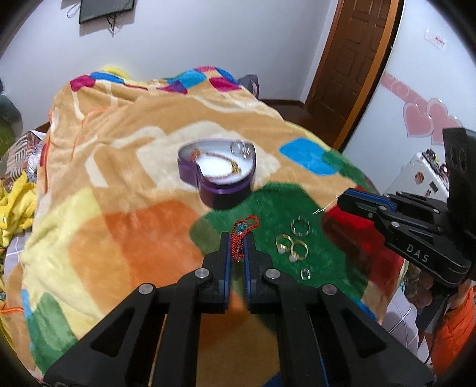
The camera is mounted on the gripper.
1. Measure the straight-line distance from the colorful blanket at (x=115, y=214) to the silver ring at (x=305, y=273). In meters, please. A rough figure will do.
0.19 m or so.
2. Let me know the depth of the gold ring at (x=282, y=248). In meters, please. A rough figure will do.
0.17 m.
